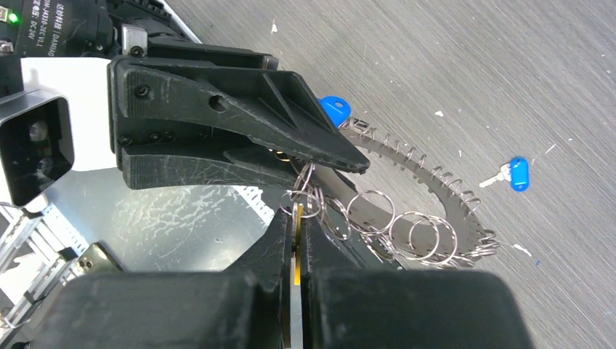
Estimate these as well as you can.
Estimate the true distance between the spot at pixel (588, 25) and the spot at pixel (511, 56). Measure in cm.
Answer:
It comes to 8.9 centimetres.
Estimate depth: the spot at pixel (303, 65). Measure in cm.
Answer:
48.4 centimetres or so.
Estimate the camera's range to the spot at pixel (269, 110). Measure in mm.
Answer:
Close to 176 millimetres.
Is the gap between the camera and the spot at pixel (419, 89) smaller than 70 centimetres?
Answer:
yep
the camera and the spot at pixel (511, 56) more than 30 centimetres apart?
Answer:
yep
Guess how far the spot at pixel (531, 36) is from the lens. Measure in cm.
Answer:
Depth: 41.0 centimetres.
